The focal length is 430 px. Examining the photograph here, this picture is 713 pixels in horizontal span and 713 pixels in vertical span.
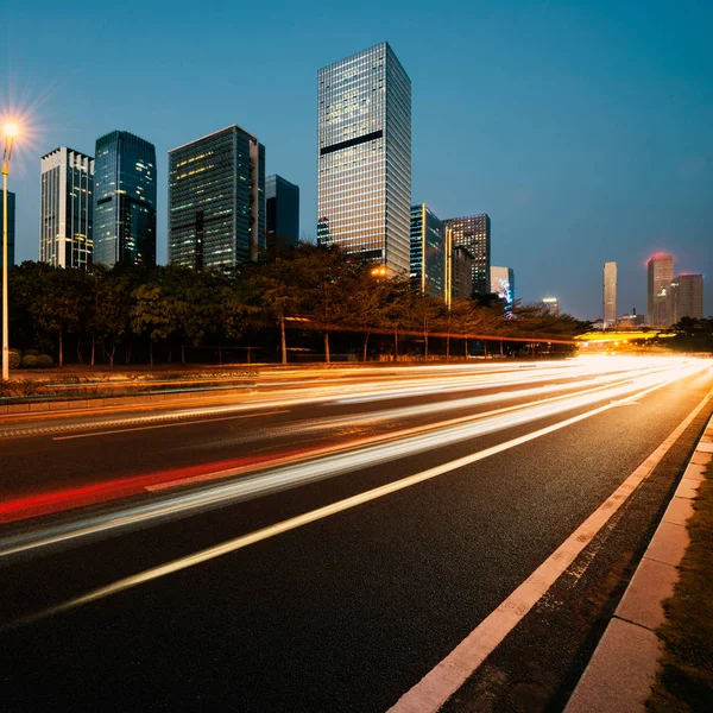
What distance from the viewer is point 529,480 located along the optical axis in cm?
593

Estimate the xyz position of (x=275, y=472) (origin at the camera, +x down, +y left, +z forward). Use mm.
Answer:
(1621, 1139, 6055)

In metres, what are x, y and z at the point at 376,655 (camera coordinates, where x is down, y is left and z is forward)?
(1.71, -0.11, 2.47)

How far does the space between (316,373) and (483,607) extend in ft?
82.3

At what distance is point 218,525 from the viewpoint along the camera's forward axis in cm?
425

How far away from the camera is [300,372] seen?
27.9 meters

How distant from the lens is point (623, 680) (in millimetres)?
2201

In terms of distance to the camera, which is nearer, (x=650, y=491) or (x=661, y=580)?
(x=661, y=580)

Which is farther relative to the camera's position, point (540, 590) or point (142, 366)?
point (142, 366)

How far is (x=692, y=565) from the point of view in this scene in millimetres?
3359

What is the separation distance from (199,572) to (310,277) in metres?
32.7

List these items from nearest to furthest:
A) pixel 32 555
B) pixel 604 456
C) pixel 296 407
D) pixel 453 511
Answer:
pixel 32 555 < pixel 453 511 < pixel 604 456 < pixel 296 407

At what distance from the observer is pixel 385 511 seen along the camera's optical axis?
15.4ft

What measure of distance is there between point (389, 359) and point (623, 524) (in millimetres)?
47261

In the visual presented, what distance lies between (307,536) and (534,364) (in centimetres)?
5257

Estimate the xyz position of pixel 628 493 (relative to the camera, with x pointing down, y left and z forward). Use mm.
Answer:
(1714, -3392, 5406)

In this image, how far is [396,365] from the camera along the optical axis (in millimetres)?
37438

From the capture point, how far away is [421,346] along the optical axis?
2420 inches

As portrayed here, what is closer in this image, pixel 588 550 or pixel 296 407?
pixel 588 550

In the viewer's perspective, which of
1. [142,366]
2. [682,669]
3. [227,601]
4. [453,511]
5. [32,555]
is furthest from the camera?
[142,366]

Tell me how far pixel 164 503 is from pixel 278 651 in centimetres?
290

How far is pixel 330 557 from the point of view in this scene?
363cm

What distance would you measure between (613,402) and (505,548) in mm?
13242
